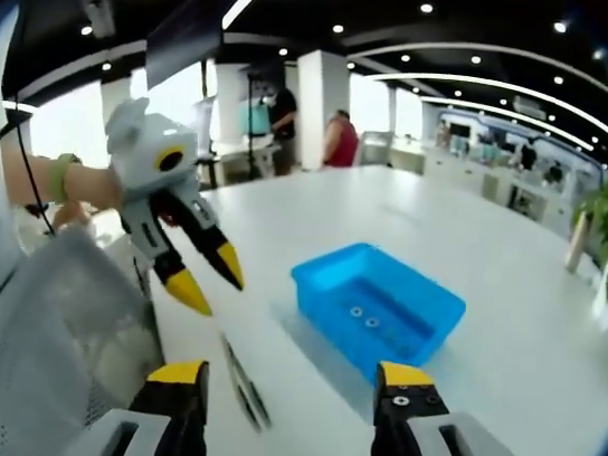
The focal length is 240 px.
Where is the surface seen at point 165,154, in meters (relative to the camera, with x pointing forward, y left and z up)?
(0.164, 0.111, 0.062)

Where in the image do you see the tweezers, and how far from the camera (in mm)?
[245,383], 178 mm

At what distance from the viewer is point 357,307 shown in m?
0.271

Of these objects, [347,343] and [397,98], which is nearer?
[347,343]

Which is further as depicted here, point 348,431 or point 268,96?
point 268,96

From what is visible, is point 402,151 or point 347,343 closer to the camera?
point 347,343

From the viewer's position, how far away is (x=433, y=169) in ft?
7.633

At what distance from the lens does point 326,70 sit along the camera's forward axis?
320.5cm

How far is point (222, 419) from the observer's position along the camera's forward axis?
0.141 m

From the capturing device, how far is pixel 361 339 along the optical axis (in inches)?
7.06

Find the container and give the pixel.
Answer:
(332, 323)

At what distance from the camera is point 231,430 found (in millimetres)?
132

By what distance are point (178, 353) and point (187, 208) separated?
0.154m

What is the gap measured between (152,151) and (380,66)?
4973 mm

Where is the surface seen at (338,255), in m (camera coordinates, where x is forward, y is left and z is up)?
(0.296, -0.043, -0.034)

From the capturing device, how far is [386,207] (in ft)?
2.039

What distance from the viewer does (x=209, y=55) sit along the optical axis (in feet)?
2.099

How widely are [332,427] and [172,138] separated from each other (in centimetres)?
26.9

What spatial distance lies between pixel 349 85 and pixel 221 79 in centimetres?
218.0
